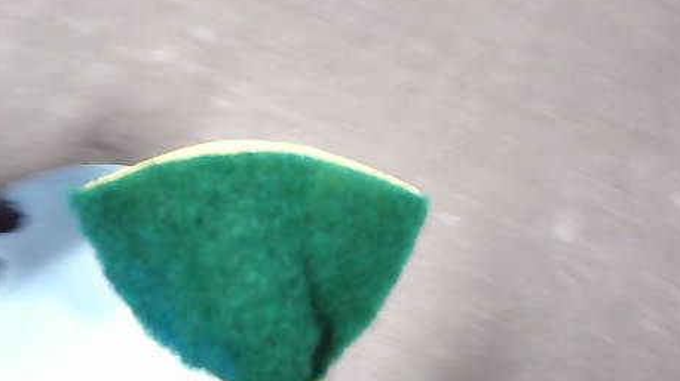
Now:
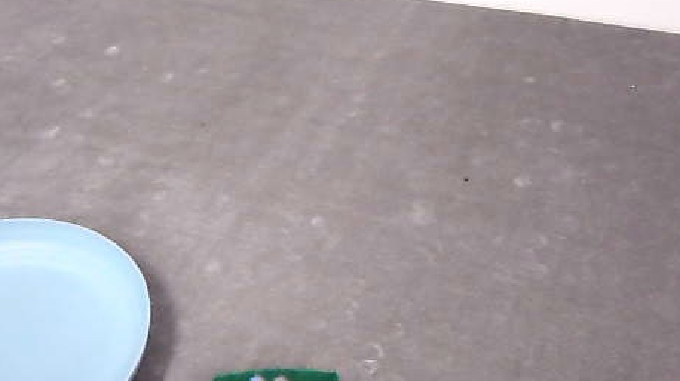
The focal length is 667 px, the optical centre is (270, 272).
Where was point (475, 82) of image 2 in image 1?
[649, 56]
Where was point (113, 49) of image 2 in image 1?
out of view
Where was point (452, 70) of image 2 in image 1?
[624, 35]
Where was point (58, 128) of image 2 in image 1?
[171, 49]
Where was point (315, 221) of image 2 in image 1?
[448, 218]
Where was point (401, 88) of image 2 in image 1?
[562, 51]
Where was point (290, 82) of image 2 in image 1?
[434, 24]
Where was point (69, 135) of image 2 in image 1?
[183, 61]
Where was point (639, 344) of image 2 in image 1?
out of view
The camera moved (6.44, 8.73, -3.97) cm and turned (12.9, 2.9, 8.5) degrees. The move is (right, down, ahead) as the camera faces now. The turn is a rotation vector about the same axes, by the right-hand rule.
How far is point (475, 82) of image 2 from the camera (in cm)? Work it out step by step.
In image 1: (649, 56)
Lens distortion: small
With the camera's turn undone = (649, 56) rotated by (-12.9, -2.9, -8.5) degrees = (565, 170)
Disparity in x = 565 - 475 = 90 px
Pixels from centre = 565 - 270 = 295 px
Depth = (focal length * move right - pixels from centre * move ahead) / disparity = (667 * 6.44 - 295 * (-3.97)) / 90 = (4295.48 - (-1171.15)) / 90 = 5466.63 / 90 = 60.7 cm
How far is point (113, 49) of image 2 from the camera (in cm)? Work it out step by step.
In image 1: out of view, so can't triangulate
Depth ~ 68.1 cm
